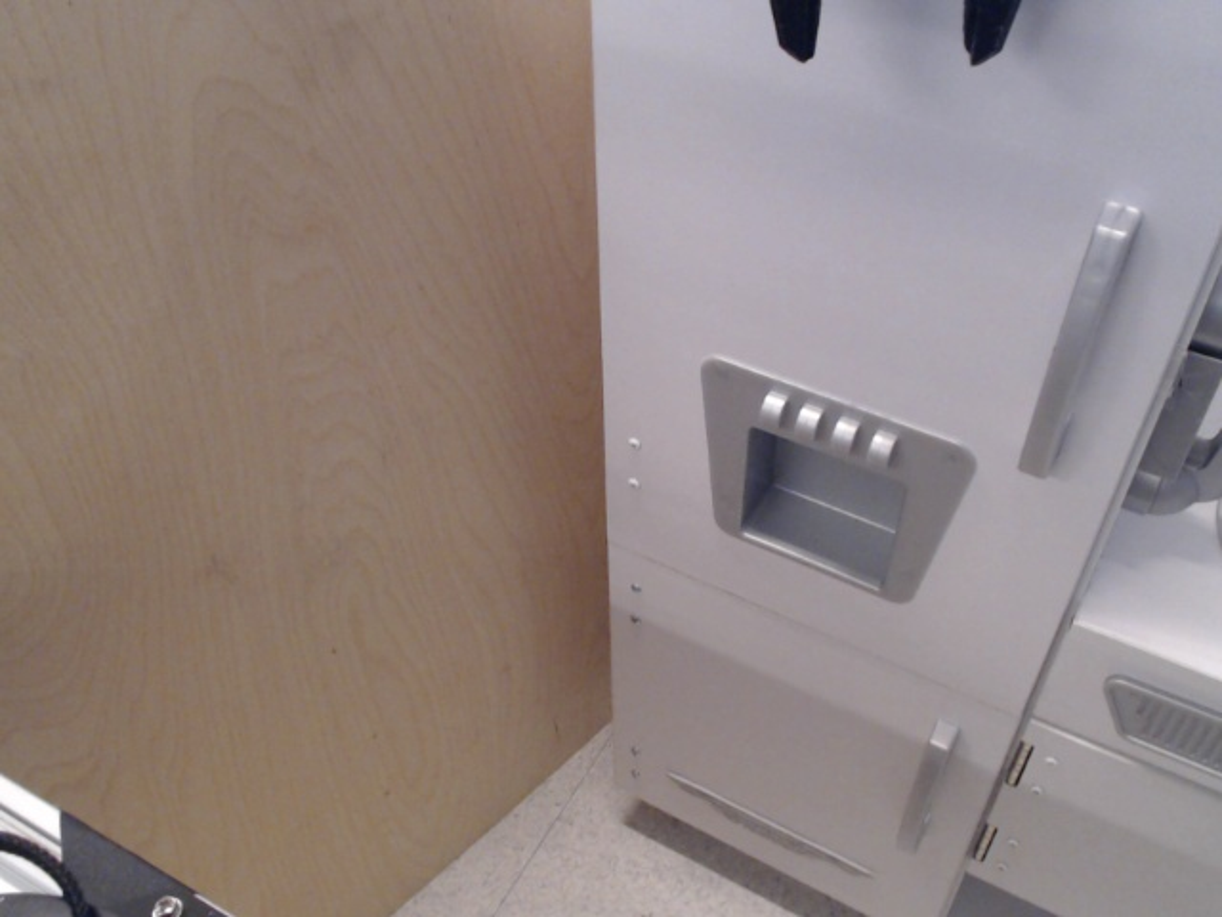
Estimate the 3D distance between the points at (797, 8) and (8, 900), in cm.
32.4
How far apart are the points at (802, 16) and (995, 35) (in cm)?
5.9
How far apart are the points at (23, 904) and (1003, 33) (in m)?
0.356
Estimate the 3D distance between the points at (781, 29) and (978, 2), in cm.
6.0
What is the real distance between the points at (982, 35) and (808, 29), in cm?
5.3
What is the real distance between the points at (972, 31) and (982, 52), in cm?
0.7
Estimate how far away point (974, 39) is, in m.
0.361
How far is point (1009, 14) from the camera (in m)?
0.353
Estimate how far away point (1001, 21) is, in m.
0.355
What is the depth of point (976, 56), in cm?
36.6
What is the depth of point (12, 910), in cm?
25.8
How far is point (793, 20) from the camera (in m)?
0.367
